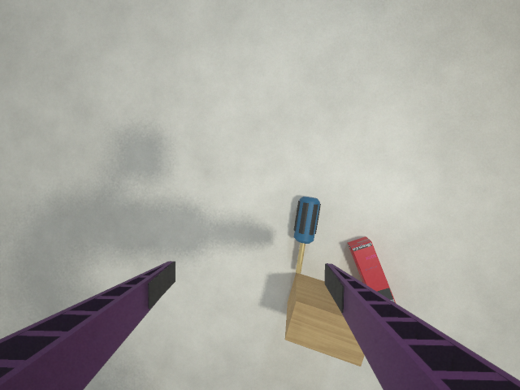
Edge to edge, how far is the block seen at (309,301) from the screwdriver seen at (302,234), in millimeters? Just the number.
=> 4
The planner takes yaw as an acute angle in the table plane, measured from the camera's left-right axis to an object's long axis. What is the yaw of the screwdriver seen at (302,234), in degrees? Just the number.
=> 82
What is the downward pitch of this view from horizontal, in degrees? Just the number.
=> 80
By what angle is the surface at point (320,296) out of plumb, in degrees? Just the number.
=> 0
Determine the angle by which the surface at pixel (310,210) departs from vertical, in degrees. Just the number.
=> 82
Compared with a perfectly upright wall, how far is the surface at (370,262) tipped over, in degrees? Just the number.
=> 90
